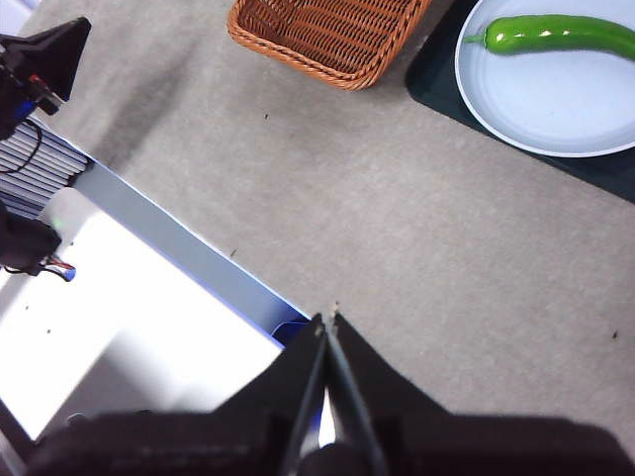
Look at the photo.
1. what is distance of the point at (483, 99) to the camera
I'd estimate 419 mm.
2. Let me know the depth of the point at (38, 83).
Around 437 mm.
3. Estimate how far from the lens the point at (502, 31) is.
Looks like 404 mm.
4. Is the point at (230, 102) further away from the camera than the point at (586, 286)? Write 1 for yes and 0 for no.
1
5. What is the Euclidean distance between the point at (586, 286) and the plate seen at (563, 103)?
Just about 161 mm.
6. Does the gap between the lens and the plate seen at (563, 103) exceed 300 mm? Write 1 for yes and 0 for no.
1
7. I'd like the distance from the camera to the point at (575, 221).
Roughly 371 mm.
